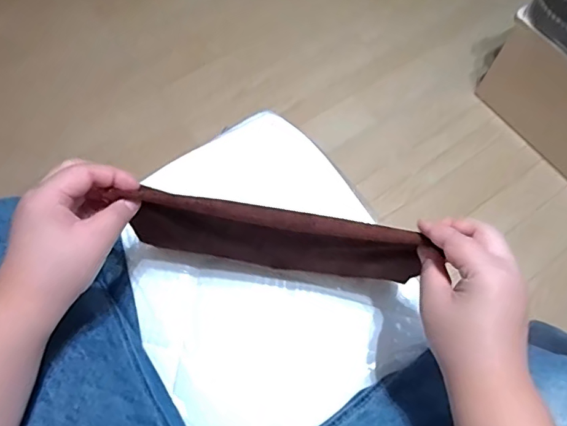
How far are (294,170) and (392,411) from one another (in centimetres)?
29.2

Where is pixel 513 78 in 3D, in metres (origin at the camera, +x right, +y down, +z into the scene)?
(0.570, -0.333, 1.207)

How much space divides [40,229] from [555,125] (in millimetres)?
1188

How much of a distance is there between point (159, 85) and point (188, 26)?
0.201 m

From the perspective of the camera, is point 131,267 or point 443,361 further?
point 131,267

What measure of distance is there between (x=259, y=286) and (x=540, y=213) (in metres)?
0.901

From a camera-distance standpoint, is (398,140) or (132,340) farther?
(398,140)

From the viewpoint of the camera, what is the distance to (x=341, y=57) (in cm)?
135.9

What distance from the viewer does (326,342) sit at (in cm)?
53.6

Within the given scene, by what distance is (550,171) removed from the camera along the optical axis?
3.986ft

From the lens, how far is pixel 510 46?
3.872ft

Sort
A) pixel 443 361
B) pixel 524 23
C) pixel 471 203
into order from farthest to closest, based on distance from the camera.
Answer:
1. pixel 471 203
2. pixel 524 23
3. pixel 443 361

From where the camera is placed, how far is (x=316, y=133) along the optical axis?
117.9 cm

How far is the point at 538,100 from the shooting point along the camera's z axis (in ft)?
3.909

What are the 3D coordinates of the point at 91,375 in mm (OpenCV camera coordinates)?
(-171, 144, 441)

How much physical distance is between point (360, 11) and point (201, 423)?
130.5 cm

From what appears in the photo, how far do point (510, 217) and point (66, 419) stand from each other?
3.459 ft

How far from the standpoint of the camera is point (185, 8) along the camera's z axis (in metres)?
1.402

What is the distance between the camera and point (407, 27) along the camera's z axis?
144.1 cm

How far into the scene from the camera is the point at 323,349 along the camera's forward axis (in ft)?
1.751

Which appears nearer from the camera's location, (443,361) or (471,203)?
(443,361)

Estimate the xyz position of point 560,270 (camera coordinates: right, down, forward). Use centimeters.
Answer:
(62.1, 12.9, 109.9)

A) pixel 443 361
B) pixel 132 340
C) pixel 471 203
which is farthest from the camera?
pixel 471 203
